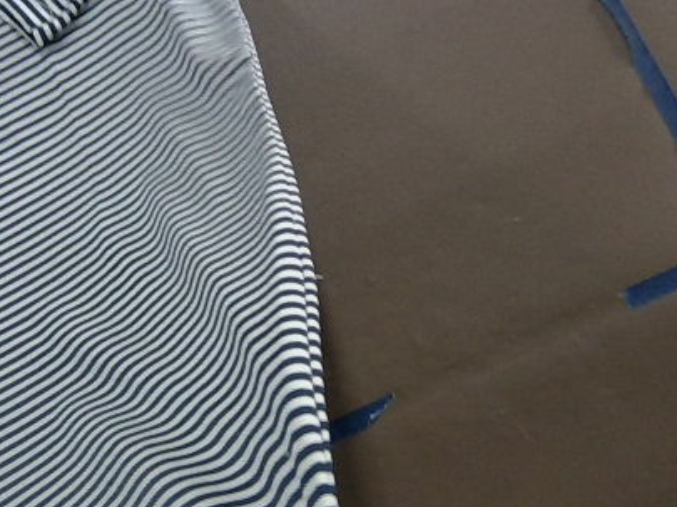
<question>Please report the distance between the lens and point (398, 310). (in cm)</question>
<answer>Roughly 38.0 centimetres</answer>
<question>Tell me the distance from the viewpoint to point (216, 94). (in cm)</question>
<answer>Roughly 39.3 centimetres</answer>
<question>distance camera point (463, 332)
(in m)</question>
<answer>Roughly 0.375 metres</answer>
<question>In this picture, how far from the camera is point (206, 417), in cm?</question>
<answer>Roughly 33.1 centimetres</answer>
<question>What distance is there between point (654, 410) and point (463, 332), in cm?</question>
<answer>Roughly 9.1 centimetres</answer>
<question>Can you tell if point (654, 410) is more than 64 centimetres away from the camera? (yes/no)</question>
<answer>No</answer>
